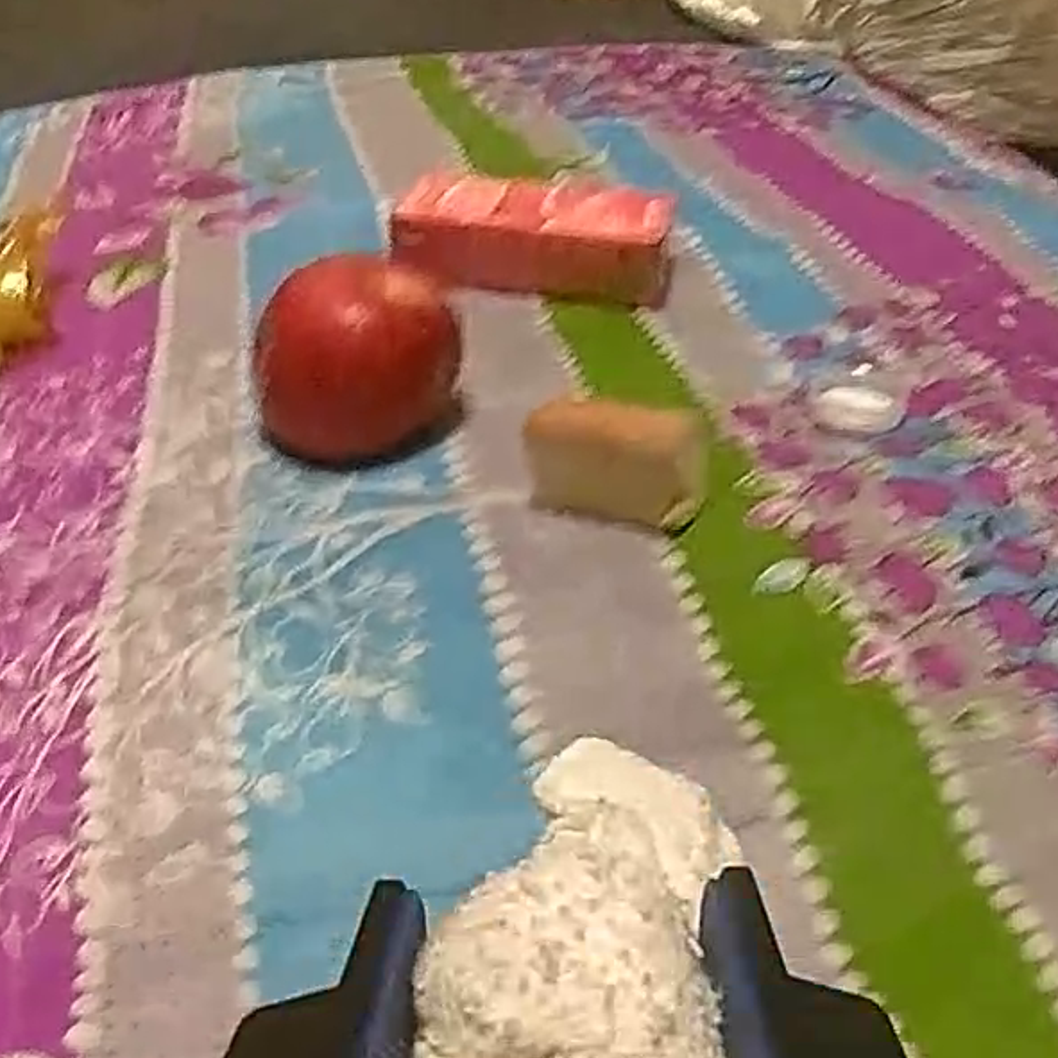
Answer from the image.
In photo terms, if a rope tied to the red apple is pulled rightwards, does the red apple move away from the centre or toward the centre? toward the centre
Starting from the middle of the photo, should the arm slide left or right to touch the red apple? left
